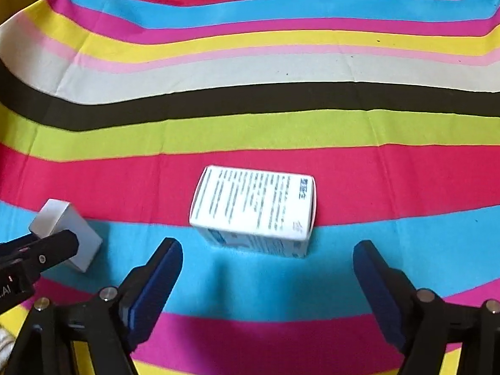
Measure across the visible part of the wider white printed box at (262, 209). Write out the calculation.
True span ≈ 6.9 cm
Endpoints: (193, 199), (314, 218)
Span in the image = sqrt((314 - 193)^2 + (218 - 199)^2) = 122 px
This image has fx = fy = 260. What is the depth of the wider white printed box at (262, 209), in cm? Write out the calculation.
Distance = focal length * true span / span in the image = 260 * 6.9 / 122 = 14.7 cm
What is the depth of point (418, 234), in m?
0.162
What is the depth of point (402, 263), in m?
0.153
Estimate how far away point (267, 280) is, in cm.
15.6
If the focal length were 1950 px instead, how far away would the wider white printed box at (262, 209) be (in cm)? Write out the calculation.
Distance = focal length * true span / span in the image = 1950 * 6.9 / 122 = 110.3 cm
